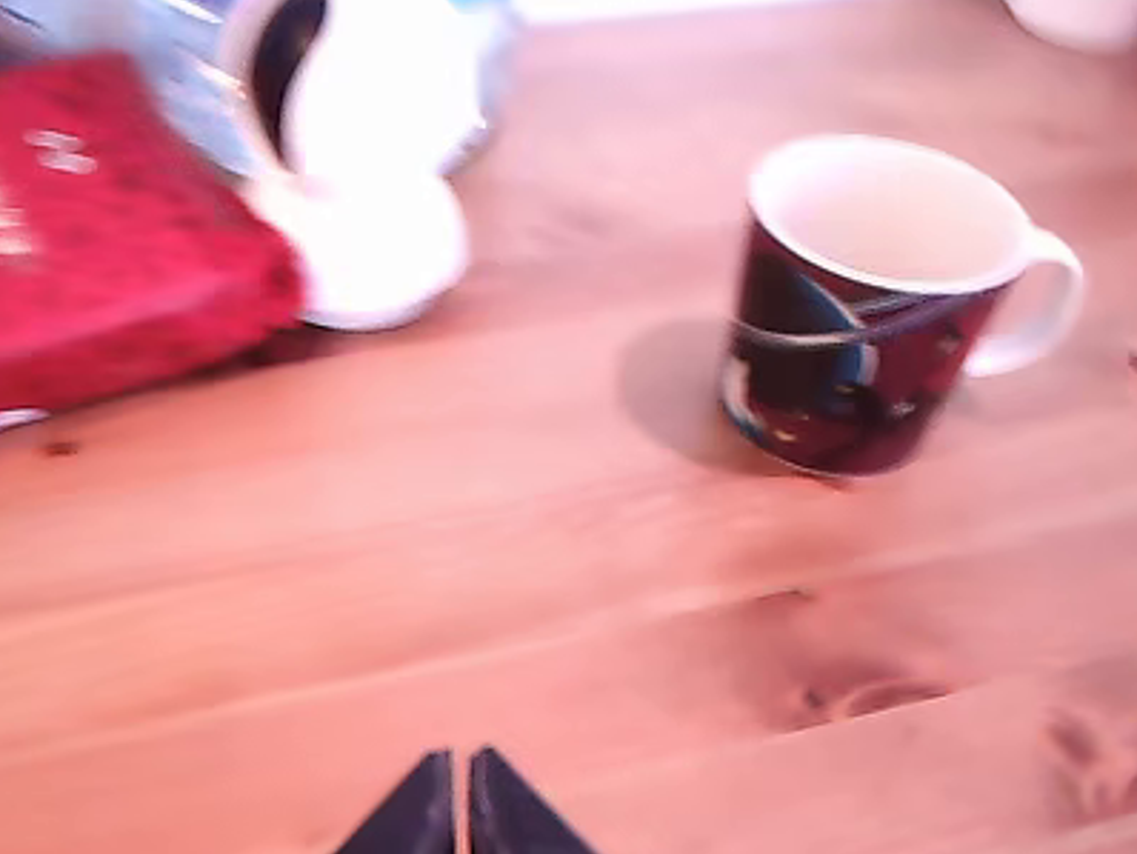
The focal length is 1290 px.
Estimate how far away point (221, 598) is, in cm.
37.0
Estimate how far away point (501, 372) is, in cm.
44.7
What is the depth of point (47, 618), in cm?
36.2
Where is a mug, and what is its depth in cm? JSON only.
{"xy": [867, 301], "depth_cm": 36.5}
